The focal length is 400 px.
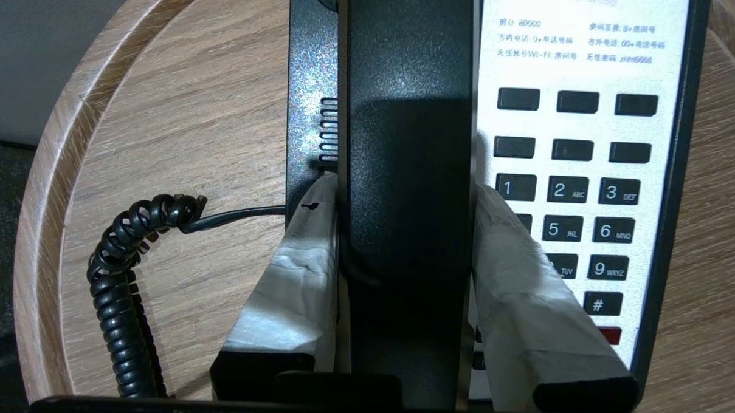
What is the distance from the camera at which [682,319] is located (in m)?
0.199

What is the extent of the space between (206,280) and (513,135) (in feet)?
0.495

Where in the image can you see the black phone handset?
[410, 137]

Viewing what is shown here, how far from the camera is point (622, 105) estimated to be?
14.3cm

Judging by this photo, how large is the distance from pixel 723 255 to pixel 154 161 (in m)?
0.286

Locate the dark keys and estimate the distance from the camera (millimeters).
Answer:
[574,192], 147 millimeters

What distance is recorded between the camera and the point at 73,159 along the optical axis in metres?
0.182

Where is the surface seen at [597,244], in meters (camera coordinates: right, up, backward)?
(0.089, -0.015, -0.151)

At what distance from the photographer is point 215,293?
0.187 metres

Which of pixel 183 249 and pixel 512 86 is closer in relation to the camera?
pixel 512 86

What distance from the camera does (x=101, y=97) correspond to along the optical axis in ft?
0.594

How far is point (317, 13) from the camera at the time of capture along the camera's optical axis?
0.156m

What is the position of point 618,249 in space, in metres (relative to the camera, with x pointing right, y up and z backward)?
(0.098, -0.017, -0.151)

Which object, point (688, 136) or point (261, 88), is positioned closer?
point (688, 136)

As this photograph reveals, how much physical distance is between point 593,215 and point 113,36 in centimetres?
22.0

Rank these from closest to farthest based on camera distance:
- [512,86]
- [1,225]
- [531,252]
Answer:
[531,252]
[512,86]
[1,225]

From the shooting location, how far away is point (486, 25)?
0.450ft

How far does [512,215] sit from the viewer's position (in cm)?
12.2

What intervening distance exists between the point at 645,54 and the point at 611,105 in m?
0.022
